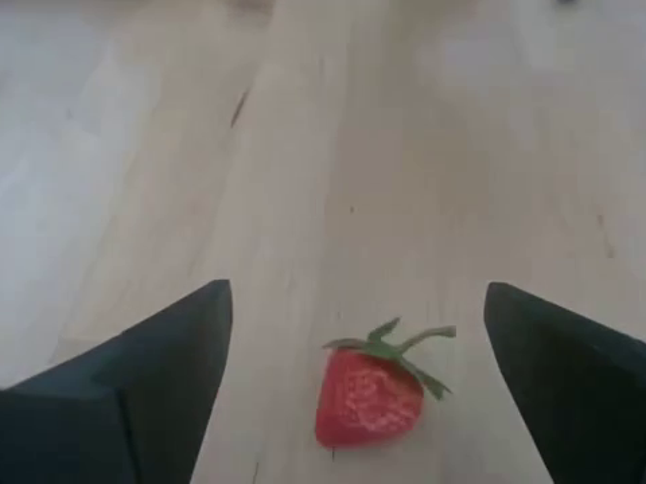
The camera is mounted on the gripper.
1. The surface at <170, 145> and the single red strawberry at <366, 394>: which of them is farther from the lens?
The surface at <170, 145>.
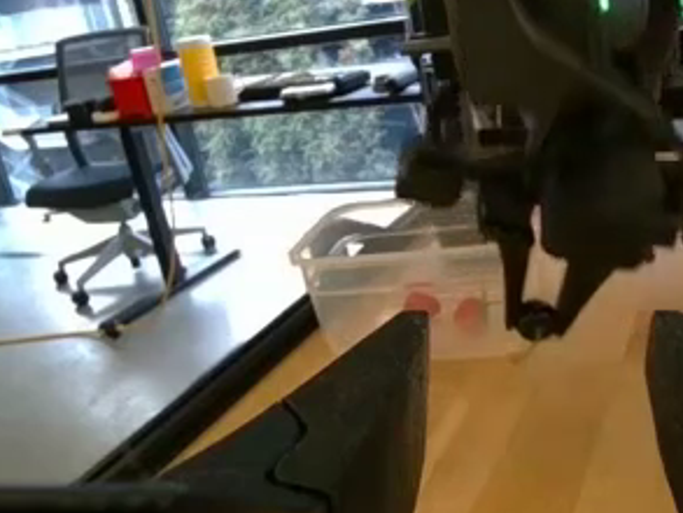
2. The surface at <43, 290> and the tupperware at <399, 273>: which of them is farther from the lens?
The surface at <43, 290>.
